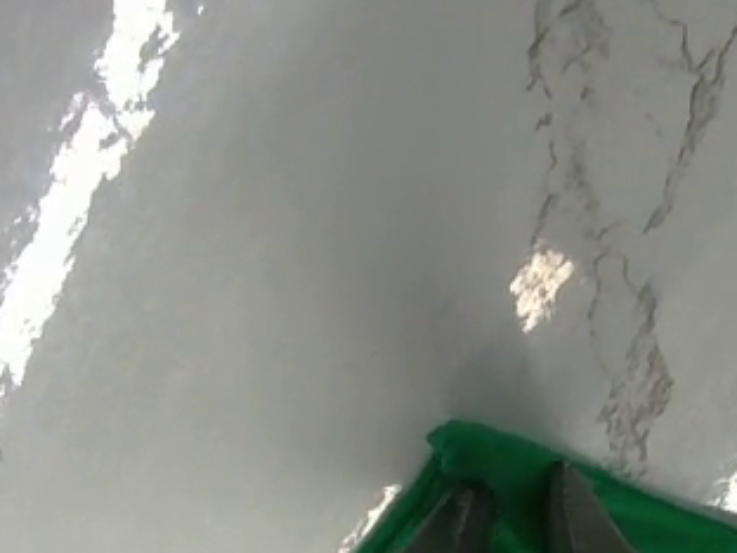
(1) Please give distance of the surface at 641,171 from the surface at 530,360.
Solution: About 3.3 centimetres
(2) How far does the surface at 610,530 sit from the surface at 197,150?
Solution: About 7.3 centimetres
(3) For this image, is the surface at 641,171 less than 7 centimetres away from the camera? (yes/no)
Solution: No
